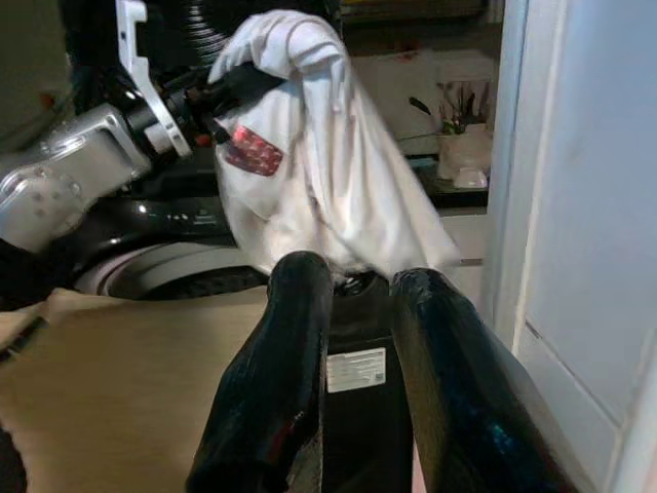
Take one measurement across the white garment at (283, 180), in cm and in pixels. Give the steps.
Physical size ≈ 16.9 cm
Edge pixels: (225, 213), (384, 124)
Size in the image = √((384 - 225)² + (213 - 124)²) = 182 px
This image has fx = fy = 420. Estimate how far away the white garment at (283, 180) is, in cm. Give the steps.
Depth = focal length × physical size / size in the image = 420 × 16.9 / 182 = 39.0 cm
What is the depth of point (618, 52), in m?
0.221
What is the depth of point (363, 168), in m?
0.366
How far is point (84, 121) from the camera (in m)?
0.311
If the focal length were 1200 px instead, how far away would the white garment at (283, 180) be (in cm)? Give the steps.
Depth = focal length × physical size / size in the image = 1200 × 16.9 / 182 = 111.4 cm
